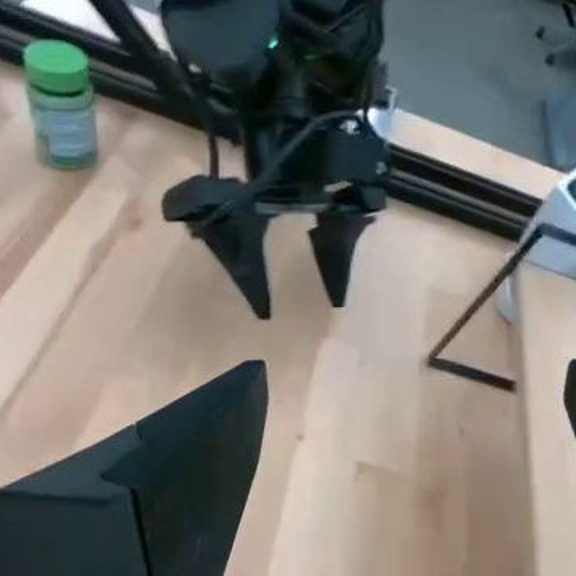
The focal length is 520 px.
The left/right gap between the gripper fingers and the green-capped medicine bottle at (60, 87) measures 25 cm left.
